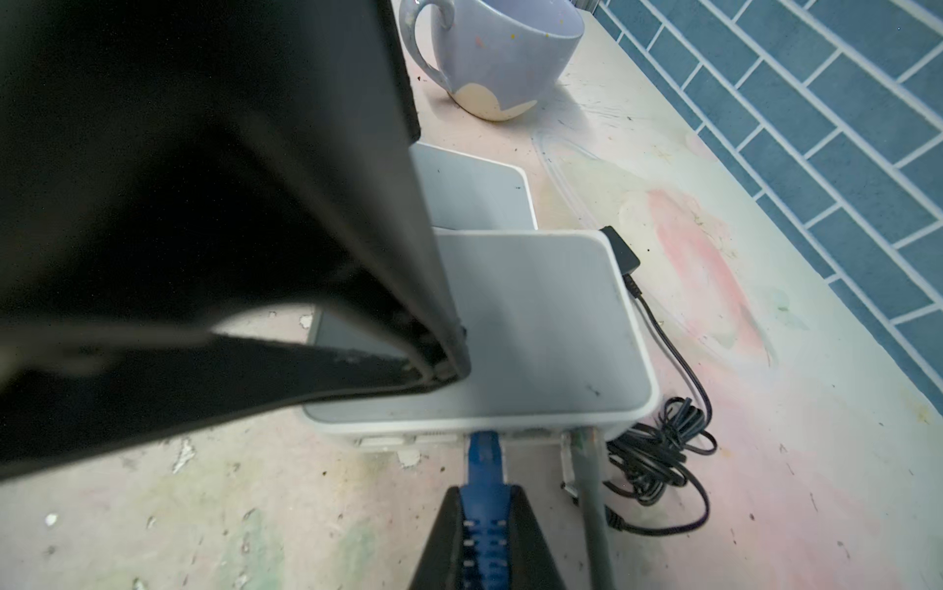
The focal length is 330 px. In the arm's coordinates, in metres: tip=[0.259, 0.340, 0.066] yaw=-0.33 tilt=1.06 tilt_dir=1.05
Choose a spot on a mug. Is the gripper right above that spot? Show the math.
Mug: pixel (490, 50)
Going straight down, the gripper lands at: (475, 499)
Offset right in the picture ~ 0.011 m
Offset up in the picture ~ 0.261 m
Picture right, in the arm's axes = (cos(yaw), sin(yaw)) = (cos(-0.33), sin(-0.33)) = (0.946, -0.324)
Picture up, in the arm's axes = (-sin(yaw), cos(yaw)) = (0.324, 0.946)
Move = offset right * picture right + offset up * picture up = 0.011 * (0.946, -0.324) + 0.261 * (0.324, 0.946) = (0.095, 0.243) m
Goal = tip + move = (0.259, 0.340) + (0.095, 0.243) = (0.354, 0.583) m
Length of the move = sqrt(0.095**2 + 0.243**2) = 0.261 m
Lined up (within 0.02 m)? 0.261 >= 0.02, so no
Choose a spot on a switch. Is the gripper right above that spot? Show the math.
Switch: pixel (536, 327)
Going straight down, the gripper lands at: (475, 499)
Offset right in the picture ~ 0.014 m
Offset up in the picture ~ 0.043 m
Picture right, in the arm's axes = (cos(yaw), sin(yaw)) = (cos(-0.33), sin(-0.33)) = (0.946, -0.324)
Picture up, in the arm's axes = (-sin(yaw), cos(yaw)) = (0.324, 0.946)
Move = offset right * picture right + offset up * picture up = 0.014 * (0.946, -0.324) + 0.043 * (0.324, 0.946) = (0.027, 0.036) m
Goal = tip + move = (0.259, 0.340) + (0.027, 0.036) = (0.286, 0.376) m
Length of the move = sqrt(0.027**2 + 0.036**2) = 0.045 m
Lined up (within 0.02 m)? 0.045 >= 0.02, so no
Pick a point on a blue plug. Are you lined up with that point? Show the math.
Blue plug: pixel (482, 449)
Going straight down, the gripper lands at: (475, 499)
Offset right in the picture ~ -0.001 m
Offset up in the picture ~ 0.010 m
Picture right, in the arm's axes = (cos(yaw), sin(yaw)) = (cos(-0.33), sin(-0.33)) = (0.946, -0.324)
Picture up, in the arm's axes = (-sin(yaw), cos(yaw)) = (0.324, 0.946)
Move = offset right * picture right + offset up * picture up = -0.001 * (0.946, -0.324) + 0.010 * (0.324, 0.946) = (0.002, 0.010) m
Goal = tip + move = (0.259, 0.340) + (0.002, 0.010) = (0.261, 0.350) m
Length of the move = sqrt(0.002**2 + 0.010**2) = 0.010 m
Lined up (within 0.02 m)? 0.010 < 0.02, so yes
